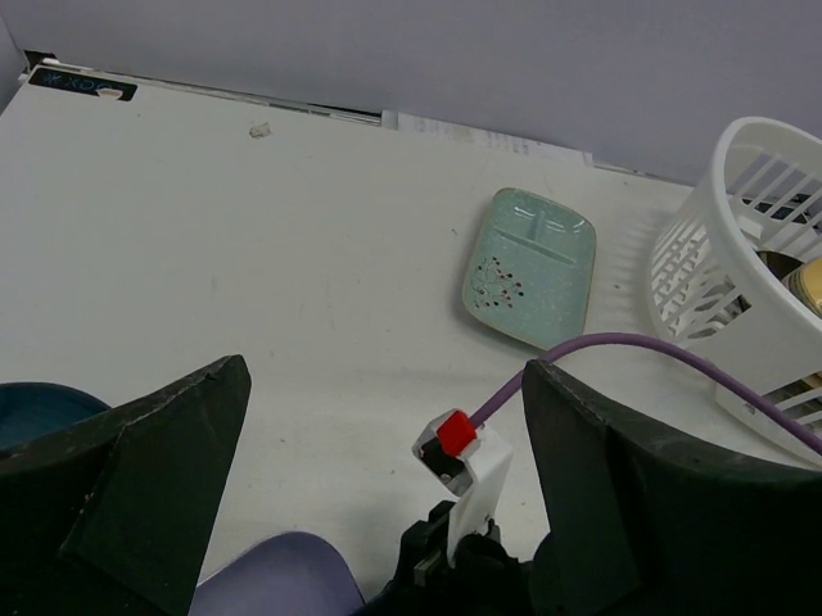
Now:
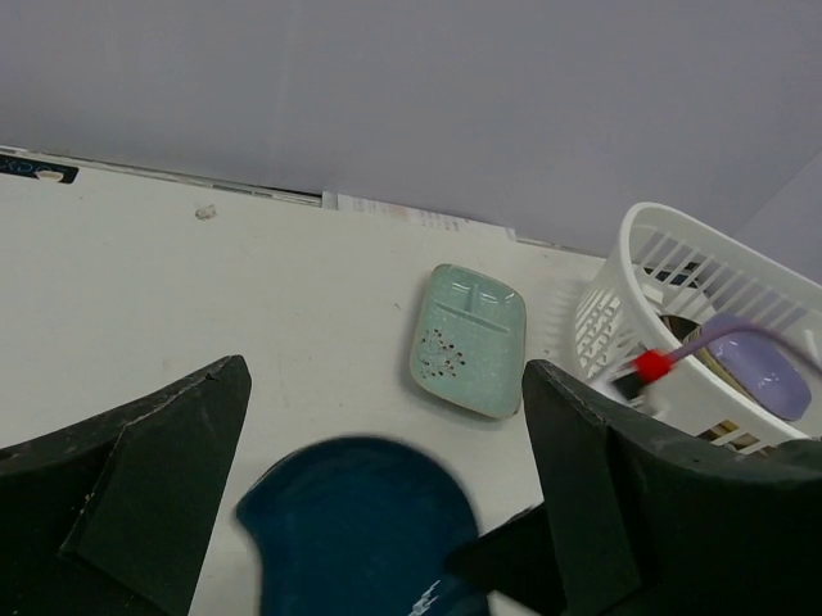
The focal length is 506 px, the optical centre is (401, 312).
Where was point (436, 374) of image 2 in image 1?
[490, 303]
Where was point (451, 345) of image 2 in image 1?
[509, 275]
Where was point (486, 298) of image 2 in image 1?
[552, 226]
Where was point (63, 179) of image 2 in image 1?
[122, 96]
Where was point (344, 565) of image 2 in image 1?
moved
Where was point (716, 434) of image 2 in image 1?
[808, 385]
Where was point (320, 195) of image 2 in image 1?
[379, 114]
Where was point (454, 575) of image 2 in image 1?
moved
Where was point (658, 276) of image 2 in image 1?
[758, 207]
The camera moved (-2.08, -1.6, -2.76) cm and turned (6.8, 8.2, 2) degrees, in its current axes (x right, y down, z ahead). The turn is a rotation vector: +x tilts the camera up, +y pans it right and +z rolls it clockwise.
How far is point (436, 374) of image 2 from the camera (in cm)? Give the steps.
In image 1: (490, 303)
Lens distortion: small
With the camera's turn undone = (490, 303) rotated by (-6.8, -8.2, -2) degrees = (418, 361)
Shift in x = 418 - 436 = -18 px
Pixels from centre = 418 - 401 = 17 px
Depth = (focal length * move right - pixels from centre * move ahead) / shift = (506 * (-2.08) - 17 * (-2.76)) / (-18) = (-1052.48 - (-46.92)) / (-18) = -1005.56 / (-18) = 55.9 cm
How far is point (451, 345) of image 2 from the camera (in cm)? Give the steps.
In image 1: (509, 275)
Lens distortion: small
With the camera's turn undone = (509, 275) rotated by (-6.8, -8.2, -2) degrees = (435, 333)
Shift in x = 435 - 451 = -16 px
Pixels from centre = 435 - 401 = 34 px
Depth = (focal length * move right - pixels from centre * move ahead) / shift = (506 * (-2.08) - 34 * (-2.76)) / (-16) = (-1052.48 - (-93.84)) / (-16) = -958.64 / (-16) = 59.9 cm
